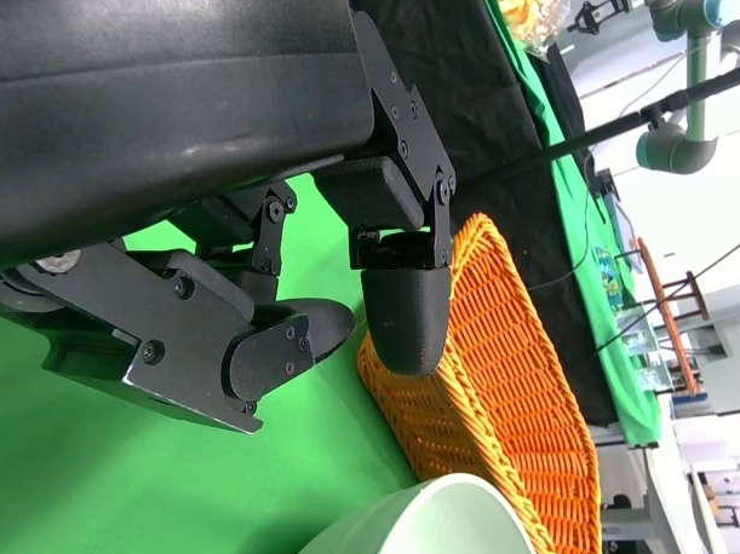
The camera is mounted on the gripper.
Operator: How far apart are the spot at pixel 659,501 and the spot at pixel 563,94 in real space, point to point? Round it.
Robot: 100 centimeters
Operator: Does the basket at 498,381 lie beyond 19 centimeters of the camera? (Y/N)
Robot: Y
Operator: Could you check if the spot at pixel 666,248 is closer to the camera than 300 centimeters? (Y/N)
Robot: Y
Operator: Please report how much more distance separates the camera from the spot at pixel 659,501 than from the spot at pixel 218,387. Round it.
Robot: 101 centimeters
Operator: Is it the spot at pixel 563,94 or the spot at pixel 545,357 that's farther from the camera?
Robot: the spot at pixel 563,94
